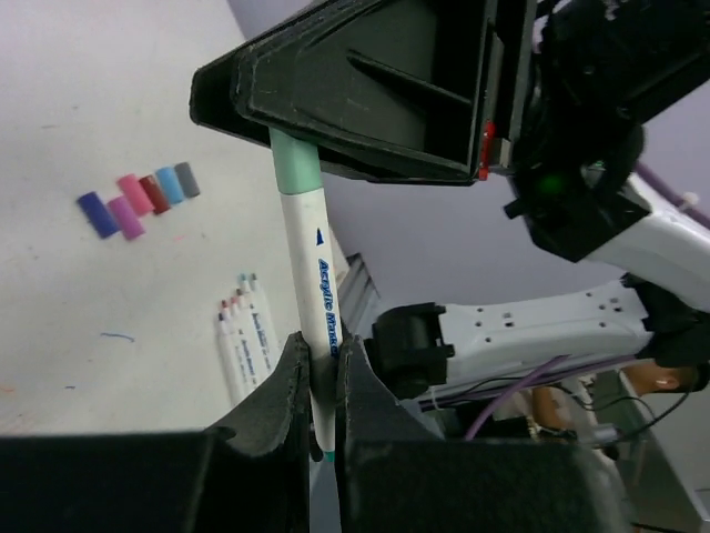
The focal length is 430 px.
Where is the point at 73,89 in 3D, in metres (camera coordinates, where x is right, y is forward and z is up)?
(-0.207, 0.307, 0.130)

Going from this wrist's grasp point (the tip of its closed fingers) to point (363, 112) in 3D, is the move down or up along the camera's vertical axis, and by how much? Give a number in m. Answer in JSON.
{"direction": "up", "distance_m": 0.068}

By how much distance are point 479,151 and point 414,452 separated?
12.7 centimetres

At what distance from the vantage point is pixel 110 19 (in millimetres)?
366

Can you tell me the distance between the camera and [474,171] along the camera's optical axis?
14.2 centimetres

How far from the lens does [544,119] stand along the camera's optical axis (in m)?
0.210

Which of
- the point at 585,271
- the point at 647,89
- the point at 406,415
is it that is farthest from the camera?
the point at 585,271

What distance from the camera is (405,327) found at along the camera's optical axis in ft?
1.450

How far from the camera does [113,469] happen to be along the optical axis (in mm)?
31

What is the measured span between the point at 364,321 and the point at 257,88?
60.0 centimetres

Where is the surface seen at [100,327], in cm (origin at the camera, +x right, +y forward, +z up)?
(-16.4, 26.9, -3.6)

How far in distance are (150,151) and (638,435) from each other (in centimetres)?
86.2

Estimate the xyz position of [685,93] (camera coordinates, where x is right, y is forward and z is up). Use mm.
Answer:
(157, 208, 86)

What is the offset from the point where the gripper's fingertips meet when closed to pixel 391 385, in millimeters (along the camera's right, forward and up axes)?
(37, 278, -90)

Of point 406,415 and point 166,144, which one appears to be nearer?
point 406,415

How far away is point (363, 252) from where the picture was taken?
30.01 inches

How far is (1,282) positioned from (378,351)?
30.9cm

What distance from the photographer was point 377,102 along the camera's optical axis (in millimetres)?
125

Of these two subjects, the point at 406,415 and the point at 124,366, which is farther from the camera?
the point at 124,366

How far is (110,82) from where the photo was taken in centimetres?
34.2

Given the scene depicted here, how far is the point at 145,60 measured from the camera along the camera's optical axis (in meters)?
0.392

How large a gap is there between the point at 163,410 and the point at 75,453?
297 mm

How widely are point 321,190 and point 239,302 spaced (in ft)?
0.998

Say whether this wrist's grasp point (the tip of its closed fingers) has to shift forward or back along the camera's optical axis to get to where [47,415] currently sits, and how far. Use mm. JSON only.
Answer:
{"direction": "forward", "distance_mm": 77}

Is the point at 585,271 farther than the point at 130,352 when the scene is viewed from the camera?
Yes

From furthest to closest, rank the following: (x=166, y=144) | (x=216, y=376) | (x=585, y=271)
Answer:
(x=585, y=271) → (x=166, y=144) → (x=216, y=376)

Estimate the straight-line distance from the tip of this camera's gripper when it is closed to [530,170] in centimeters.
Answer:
16.3
